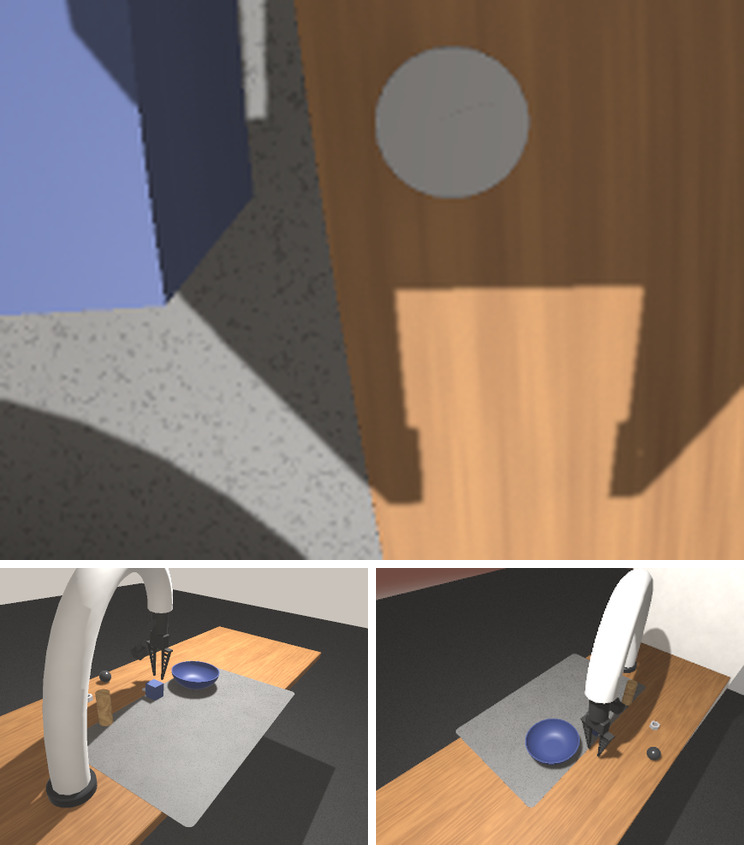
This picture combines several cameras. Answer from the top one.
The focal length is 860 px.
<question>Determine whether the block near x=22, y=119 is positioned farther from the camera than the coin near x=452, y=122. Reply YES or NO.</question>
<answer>NO.</answer>
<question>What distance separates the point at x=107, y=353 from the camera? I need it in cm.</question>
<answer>13.0 cm.</answer>
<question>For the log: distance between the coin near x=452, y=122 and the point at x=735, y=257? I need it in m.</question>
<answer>0.047 m.</answer>
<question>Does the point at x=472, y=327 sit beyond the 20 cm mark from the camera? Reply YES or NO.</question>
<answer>NO.</answer>
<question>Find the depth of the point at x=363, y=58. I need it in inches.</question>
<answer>4.5 in.</answer>
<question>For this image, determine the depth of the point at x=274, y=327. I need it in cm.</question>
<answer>12.7 cm.</answer>
